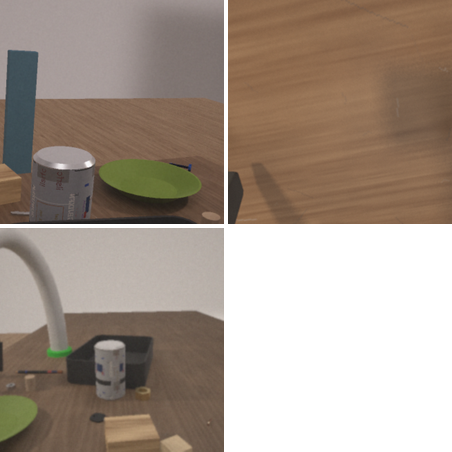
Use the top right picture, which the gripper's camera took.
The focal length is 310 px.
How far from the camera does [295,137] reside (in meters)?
0.142

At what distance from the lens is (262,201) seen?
0.169 m

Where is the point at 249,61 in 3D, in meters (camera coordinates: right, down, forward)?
(-0.035, -0.019, 0.119)

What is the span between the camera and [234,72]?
0.121m

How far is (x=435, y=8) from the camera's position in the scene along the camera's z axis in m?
0.106

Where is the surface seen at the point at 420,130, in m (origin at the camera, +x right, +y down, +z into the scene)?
(0.037, 0.009, 0.140)

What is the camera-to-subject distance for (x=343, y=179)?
0.523 ft

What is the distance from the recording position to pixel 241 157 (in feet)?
0.490

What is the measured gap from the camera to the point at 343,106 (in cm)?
13.1

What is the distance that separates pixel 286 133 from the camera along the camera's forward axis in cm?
14.0

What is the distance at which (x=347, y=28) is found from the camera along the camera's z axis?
4.35 inches
